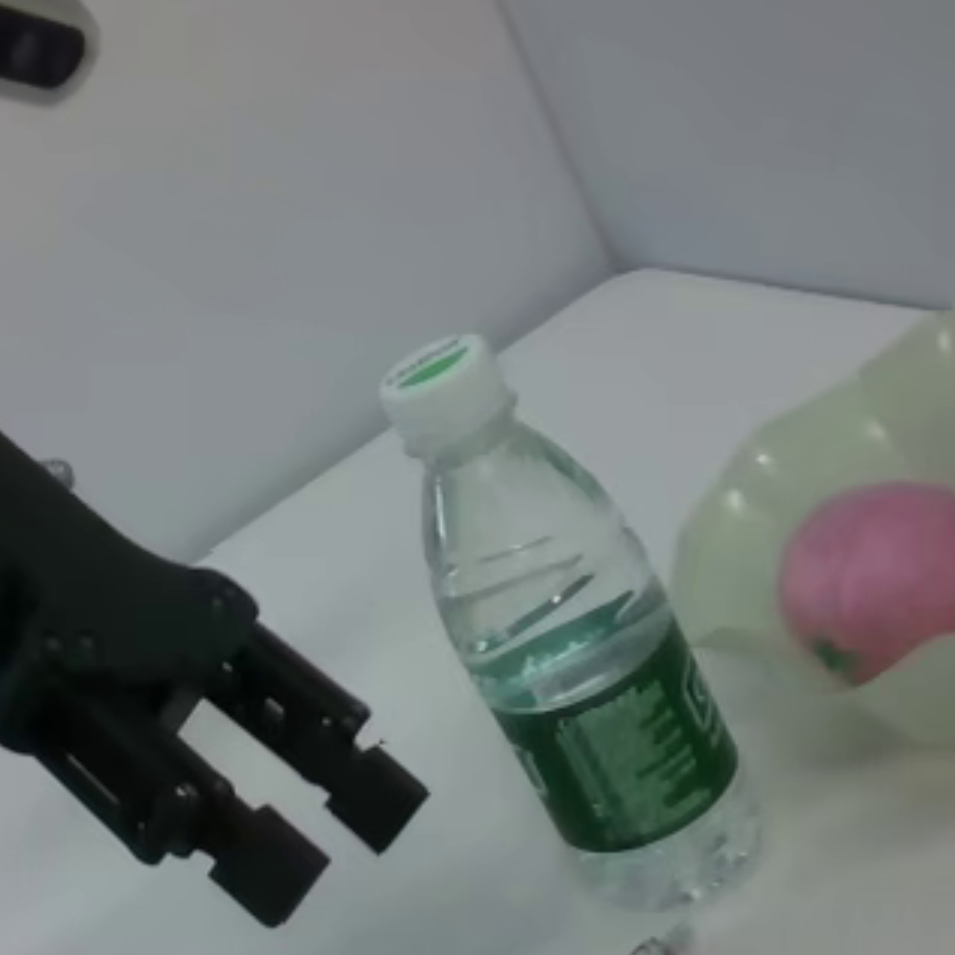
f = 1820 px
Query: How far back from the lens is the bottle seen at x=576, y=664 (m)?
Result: 0.502 metres
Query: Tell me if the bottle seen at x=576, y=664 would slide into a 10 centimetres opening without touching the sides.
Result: Yes
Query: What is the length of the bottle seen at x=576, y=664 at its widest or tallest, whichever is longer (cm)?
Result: 18.3 centimetres
